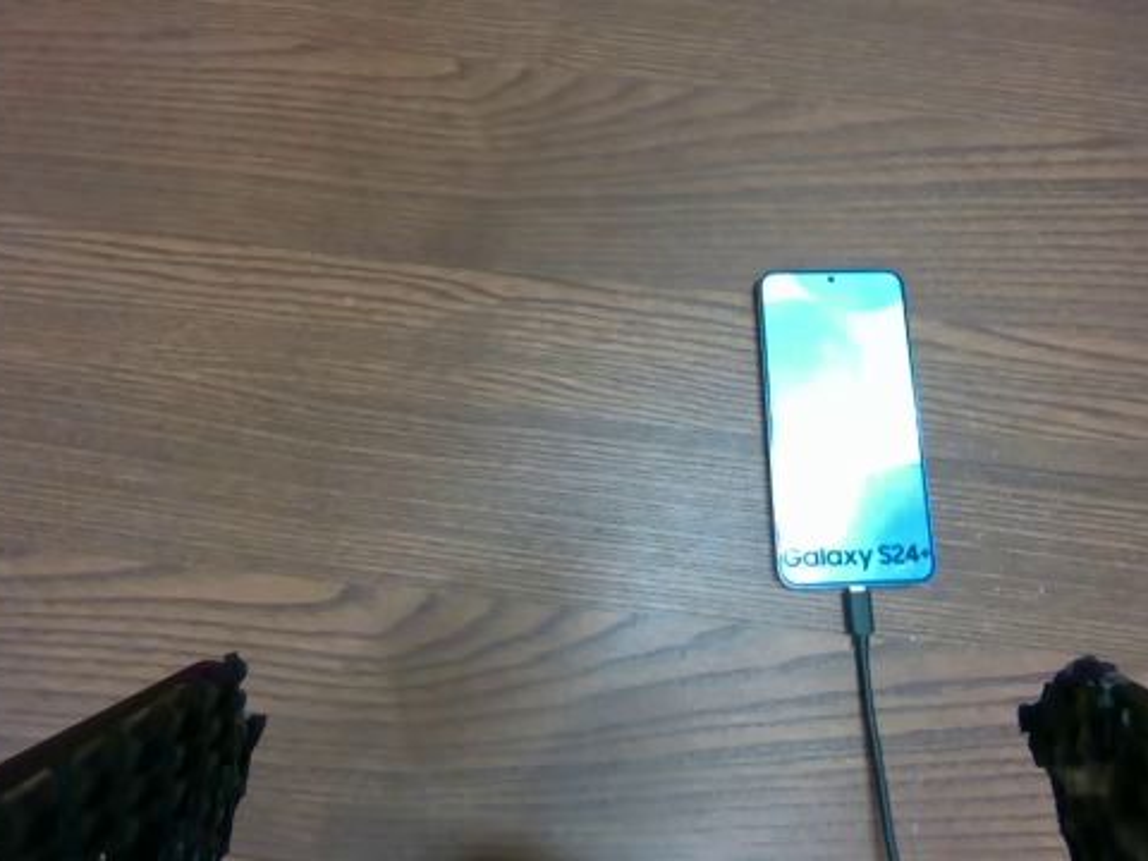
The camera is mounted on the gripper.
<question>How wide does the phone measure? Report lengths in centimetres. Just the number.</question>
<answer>7.5</answer>
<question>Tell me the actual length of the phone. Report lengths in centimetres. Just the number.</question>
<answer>15.6</answer>
